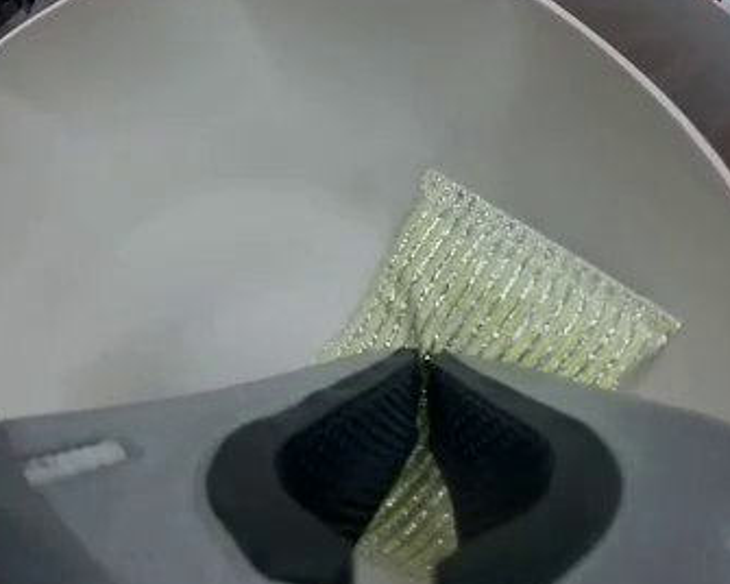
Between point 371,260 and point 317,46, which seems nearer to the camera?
point 317,46

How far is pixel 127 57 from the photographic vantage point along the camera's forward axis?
0.10 metres

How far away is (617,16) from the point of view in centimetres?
17.9

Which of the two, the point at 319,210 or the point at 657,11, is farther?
the point at 657,11

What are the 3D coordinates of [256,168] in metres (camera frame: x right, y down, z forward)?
(-0.054, -0.056, 0.150)

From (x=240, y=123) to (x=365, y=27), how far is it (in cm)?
7.3

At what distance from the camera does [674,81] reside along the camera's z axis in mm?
162

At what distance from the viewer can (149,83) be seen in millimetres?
117

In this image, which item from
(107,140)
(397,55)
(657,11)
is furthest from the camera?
(657,11)

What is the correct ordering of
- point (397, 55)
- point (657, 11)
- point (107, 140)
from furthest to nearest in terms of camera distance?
1. point (657, 11)
2. point (107, 140)
3. point (397, 55)

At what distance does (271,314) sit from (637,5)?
1.400 feet

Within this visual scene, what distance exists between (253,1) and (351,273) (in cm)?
12.3

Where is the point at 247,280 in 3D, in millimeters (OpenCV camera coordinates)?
(-51, -4, 146)

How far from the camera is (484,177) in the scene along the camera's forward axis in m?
0.12

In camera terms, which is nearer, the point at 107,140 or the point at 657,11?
the point at 107,140

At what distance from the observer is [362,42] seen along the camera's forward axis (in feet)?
0.33

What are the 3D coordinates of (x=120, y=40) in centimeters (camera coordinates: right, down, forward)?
(-10.8, -9.4, 9.8)

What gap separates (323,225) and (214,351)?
2.83 inches

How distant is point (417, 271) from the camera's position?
132 mm

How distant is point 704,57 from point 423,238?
35.8cm

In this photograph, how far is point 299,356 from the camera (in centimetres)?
15.1

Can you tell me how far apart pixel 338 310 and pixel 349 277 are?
1.5cm

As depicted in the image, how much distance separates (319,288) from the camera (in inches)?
5.87
